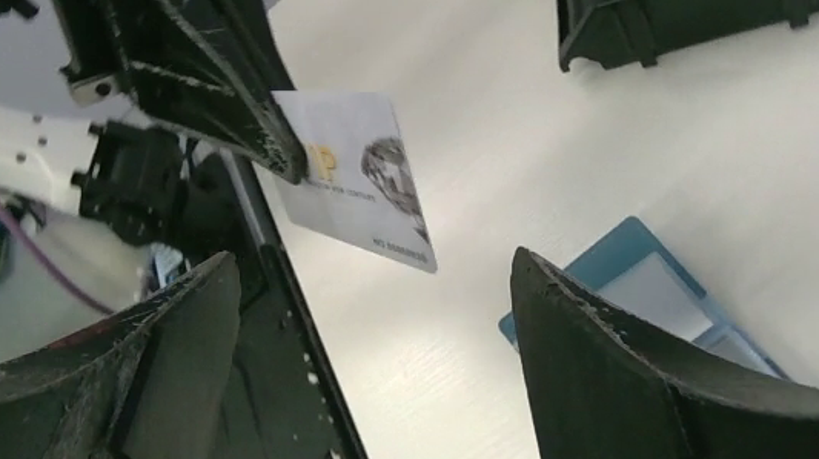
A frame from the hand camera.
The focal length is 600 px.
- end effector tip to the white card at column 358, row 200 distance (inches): 1.7
